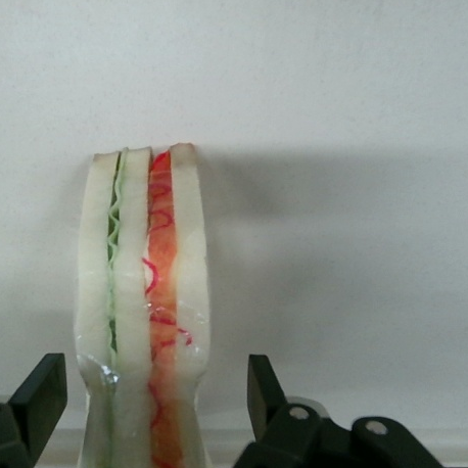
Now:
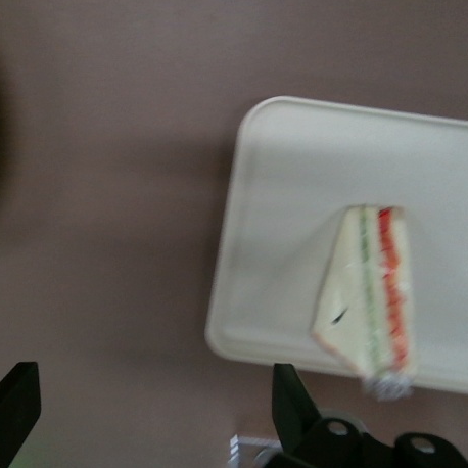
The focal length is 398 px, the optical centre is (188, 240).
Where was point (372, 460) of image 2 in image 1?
on the gripper
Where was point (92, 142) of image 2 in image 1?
out of view
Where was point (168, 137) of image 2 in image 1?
out of view
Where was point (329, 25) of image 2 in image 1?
out of view
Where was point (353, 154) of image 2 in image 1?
[67, 47]
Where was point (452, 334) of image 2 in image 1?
[353, 369]
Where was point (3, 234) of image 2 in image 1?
out of view
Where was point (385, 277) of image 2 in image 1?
[149, 288]
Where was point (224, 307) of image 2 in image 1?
out of view
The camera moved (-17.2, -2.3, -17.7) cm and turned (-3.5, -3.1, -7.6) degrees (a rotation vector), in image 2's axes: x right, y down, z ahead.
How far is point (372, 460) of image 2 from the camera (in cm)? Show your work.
In image 1: it moves with the camera, so can't triangulate
Depth by eye ≈ 9.8 cm
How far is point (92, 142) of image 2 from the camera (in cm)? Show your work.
In image 1: out of view, so can't triangulate
Depth by eye ≈ 35.5 cm
